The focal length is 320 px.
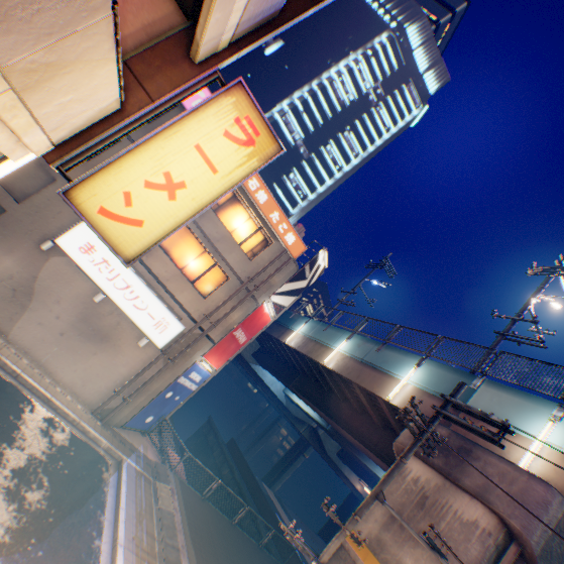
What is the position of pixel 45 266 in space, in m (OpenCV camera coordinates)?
(-9.46, -0.57, 13.02)

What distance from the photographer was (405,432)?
34.8 ft

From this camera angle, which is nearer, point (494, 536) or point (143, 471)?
point (494, 536)

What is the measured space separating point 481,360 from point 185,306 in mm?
12650

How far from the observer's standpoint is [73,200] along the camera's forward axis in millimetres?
4653

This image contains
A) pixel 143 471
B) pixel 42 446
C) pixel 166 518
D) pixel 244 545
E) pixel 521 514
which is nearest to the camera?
pixel 521 514

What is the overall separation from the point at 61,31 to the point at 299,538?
941 cm

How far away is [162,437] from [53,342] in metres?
8.26

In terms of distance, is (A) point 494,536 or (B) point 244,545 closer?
(A) point 494,536

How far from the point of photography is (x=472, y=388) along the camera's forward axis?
11.3 m

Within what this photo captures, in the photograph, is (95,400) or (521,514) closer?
(521,514)

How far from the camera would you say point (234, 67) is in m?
43.3

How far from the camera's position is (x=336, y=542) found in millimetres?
7428

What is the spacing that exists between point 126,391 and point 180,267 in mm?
6167

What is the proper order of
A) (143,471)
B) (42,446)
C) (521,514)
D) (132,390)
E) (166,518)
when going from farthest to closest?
(132,390), (143,471), (166,518), (42,446), (521,514)

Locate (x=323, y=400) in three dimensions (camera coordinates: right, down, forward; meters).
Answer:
(2.68, 7.68, 20.54)

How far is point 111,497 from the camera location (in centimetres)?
1067

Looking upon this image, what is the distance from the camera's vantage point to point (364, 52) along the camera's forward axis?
168 feet

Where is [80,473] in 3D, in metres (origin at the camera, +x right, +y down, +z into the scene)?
(-6.58, 6.28, 10.32)

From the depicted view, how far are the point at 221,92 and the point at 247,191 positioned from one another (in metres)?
10.8

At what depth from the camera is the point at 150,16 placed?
16.8ft

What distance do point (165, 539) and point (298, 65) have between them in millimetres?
53829

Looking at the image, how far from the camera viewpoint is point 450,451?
9213mm
